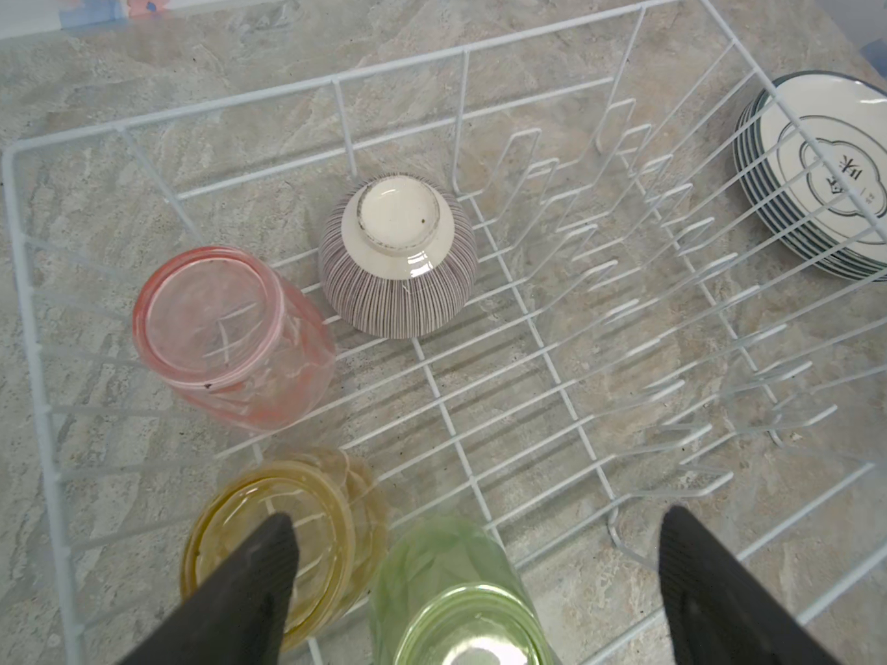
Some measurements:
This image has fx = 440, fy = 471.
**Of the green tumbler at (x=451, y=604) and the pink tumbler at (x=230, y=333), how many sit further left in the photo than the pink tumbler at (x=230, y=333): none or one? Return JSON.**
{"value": "none"}

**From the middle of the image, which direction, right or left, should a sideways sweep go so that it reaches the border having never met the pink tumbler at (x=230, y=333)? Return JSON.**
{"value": "right"}

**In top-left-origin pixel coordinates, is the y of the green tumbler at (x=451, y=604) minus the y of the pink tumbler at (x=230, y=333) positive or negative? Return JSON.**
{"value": "positive"}

